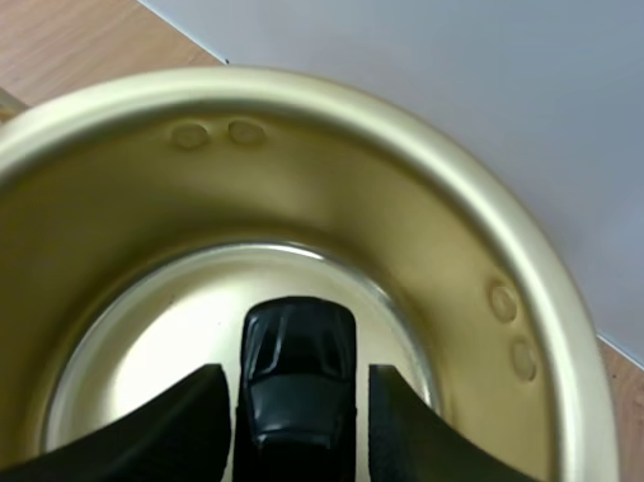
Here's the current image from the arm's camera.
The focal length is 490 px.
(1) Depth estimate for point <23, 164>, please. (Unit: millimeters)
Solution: It's 112 millimeters away.
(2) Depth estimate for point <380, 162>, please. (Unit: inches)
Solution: About 5 inches from the camera.
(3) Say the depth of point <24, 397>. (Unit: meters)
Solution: The camera is 0.15 meters from point <24, 397>.
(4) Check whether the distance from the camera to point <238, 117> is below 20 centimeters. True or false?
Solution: True.
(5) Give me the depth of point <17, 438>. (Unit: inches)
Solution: Looks like 6 inches.
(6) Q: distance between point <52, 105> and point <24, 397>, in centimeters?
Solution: Roughly 9 centimeters in a straight line.
